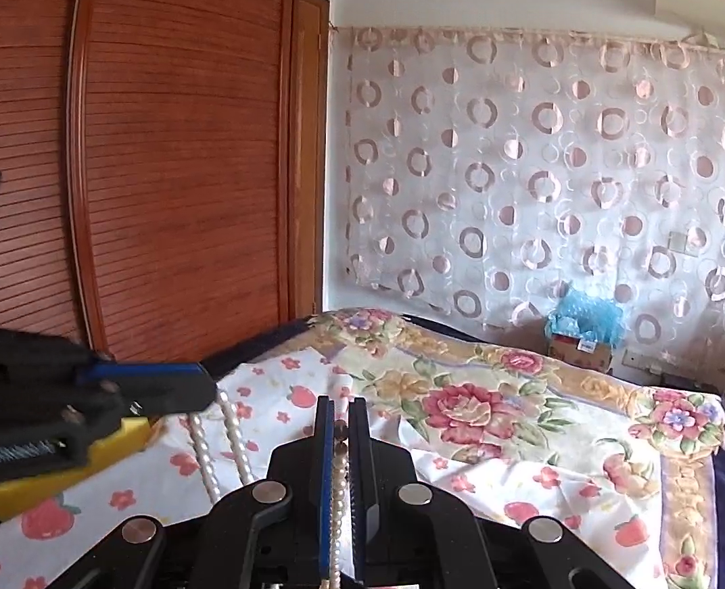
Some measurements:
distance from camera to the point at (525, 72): 64.2 inches
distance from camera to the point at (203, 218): 42.6 inches
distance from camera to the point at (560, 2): 56.8 inches
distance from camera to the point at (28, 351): 5.6 inches
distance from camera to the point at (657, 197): 58.1 inches
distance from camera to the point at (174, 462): 18.4 inches
